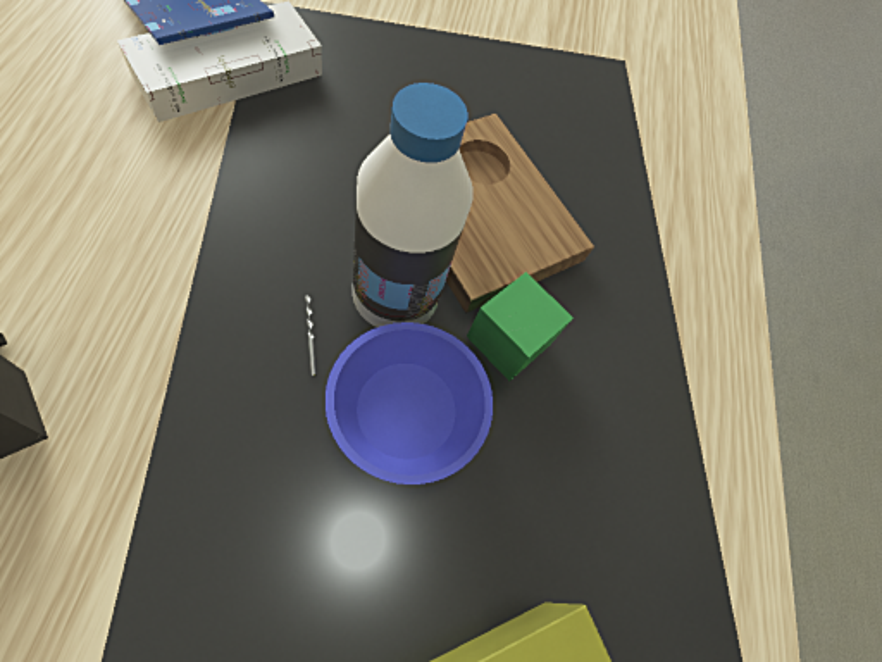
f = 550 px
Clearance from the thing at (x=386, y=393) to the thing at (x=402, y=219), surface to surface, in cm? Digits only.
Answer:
0.5
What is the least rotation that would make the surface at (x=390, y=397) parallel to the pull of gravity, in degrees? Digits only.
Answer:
90
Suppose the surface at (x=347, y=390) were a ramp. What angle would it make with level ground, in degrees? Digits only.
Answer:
57
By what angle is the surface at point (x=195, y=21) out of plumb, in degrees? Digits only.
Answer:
75
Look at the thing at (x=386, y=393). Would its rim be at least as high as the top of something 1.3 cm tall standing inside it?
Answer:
yes
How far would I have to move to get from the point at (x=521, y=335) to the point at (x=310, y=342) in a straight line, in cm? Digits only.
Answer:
12.2
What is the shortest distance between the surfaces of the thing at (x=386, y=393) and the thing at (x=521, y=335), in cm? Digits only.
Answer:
1.6
